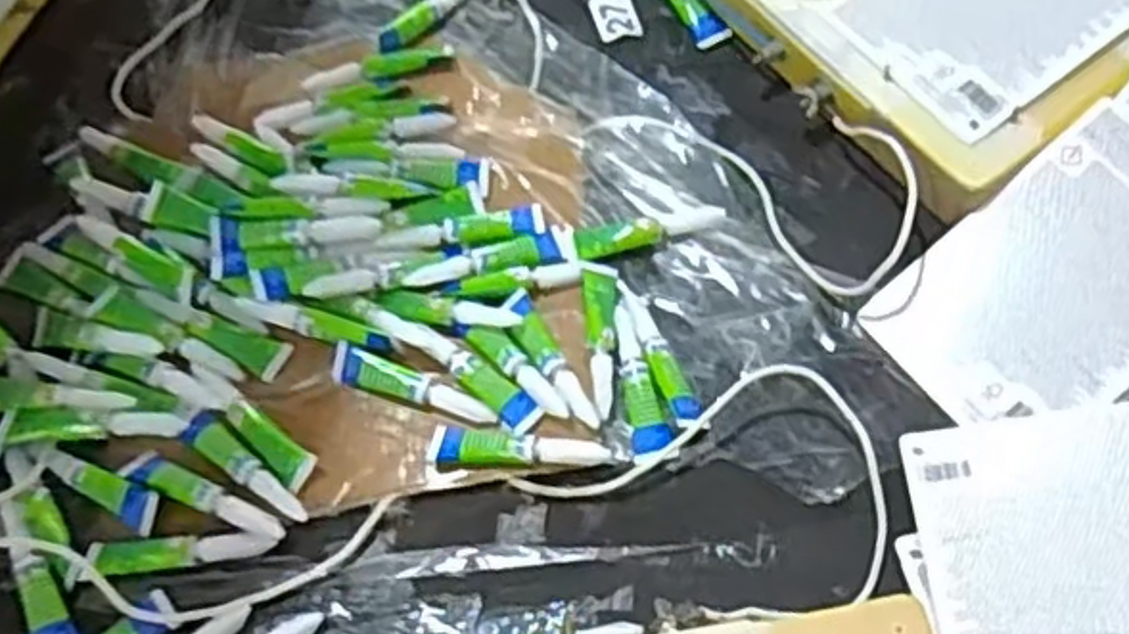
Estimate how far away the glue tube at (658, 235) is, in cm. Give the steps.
Edges: (576, 250), (725, 214)
Actual size ≈ 7.8 cm
Size in pixels = √((725 - 576)² + (250 - 214)²) = 153 px
Focal length ≈ 1130 px
Depth = focal length × actual size / size in pixels = 1130 × 7.8 / 153 = 57.6 cm
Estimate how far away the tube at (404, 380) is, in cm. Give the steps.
Edges: (332, 360), (497, 416)
Actual size ≈ 8.1 cm
Size in pixels = √((497 - 332)² + (416 - 360)²) = 174 px
Depth = focal length × actual size / size in pixels = 1130 × 8.1 / 174 = 52.6 cm
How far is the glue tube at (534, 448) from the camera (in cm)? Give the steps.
Edges: (428, 450), (611, 450)
Actual size ≈ 8.4 cm
Size in pixels = 611 - 428 = 183 px
Depth = focal length × actual size / size in pixels = 1130 × 8.4 / 183 = 51.9 cm
